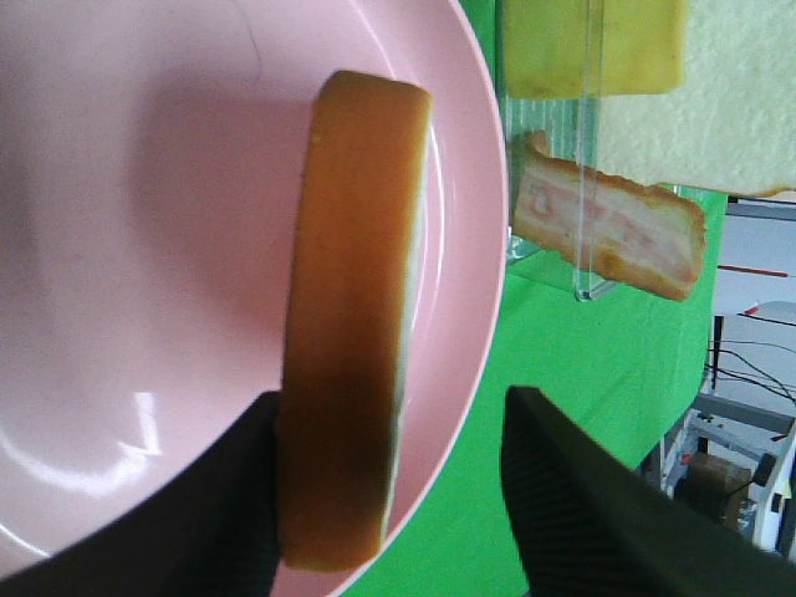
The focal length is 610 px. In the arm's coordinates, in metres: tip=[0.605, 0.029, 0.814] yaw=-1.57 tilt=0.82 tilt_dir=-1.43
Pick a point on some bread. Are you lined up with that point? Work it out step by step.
Bread: at (361, 212)
Going straight down, the gripper lands at: (182, 329)
Gap right in the image ≈ -0.018 m (measured in the arm's xy plane; from this camera angle, the point appears right of the landing spot)
Gap up in the image ≈ 0.047 m
Image right, in the arm's axes = (cos(yaw), sin(yaw)) = (cos(-1.57), sin(-1.57)) = (0.001, -1.000)
Image up, in the arm's axes = (-sin(yaw), cos(yaw)) = (1.000, 0.001)
Move = gap right × image right + gap up × image up = -0.018 × (0.001, -1.000) + 0.047 × (1.000, 0.001) = (0.047, 0.018) m
Goal = tip + move = (0.605, 0.029) + (0.047, 0.018) = (0.652, 0.047) m
Length of the move = √(0.047² + 0.018²) = 0.050 m
Lined up (within 0.02 m)? 0.050 ≥ 0.02, so no
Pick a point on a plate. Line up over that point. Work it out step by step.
Plate: at (156, 115)
Going straight down, the gripper lands at: (182, 329)
Gap right in the image ≈ -0.003 m
Gap up in the image ≈ 0.059 m
Image right, in the arm's axes = (cos(yaw), sin(yaw)) = (cos(-1.57), sin(-1.57)) = (0.001, -1.000)
Image up, in the arm's axes = (-sin(yaw), cos(yaw)) = (1.000, 0.001)
Move = gap right × image right + gap up × image up = -0.003 × (0.001, -1.000) + 0.059 × (1.000, 0.001) = (0.059, 0.003) m
Goal = tip + move = (0.605, 0.029) + (0.059, 0.003) = (0.664, 0.032) m
Length of the move = √(0.059² + 0.003²) = 0.059 m
Already lined up (within 0.02 m)? 0.059 ≥ 0.02, so no
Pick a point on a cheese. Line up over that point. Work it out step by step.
Cheese: at (556, 42)
Going straight down, the gripper lands at: (182, 329)
Gap right in the image ≈ 0.164 m
Gap up in the image ≈ 0.090 m
Image right, in the arm's axes = (cos(yaw), sin(yaw)) = (cos(-1.57), sin(-1.57)) = (0.001, -1.000)
Image up, in the arm's axes = (-sin(yaw), cos(yaw)) = (1.000, 0.001)
Move = gap right × image right + gap up × image up = 0.164 × (0.001, -1.000) + 0.090 × (1.000, 0.001) = (0.090, -0.164) m
Goal = tip + move = (0.605, 0.029) + (0.090, -0.164) = (0.695, -0.135) m
Length of the move = √(0.090² + (-0.164)²) = 0.187 m
Already lined up (within 0.02 m)? 0.187 ≥ 0.02, so no
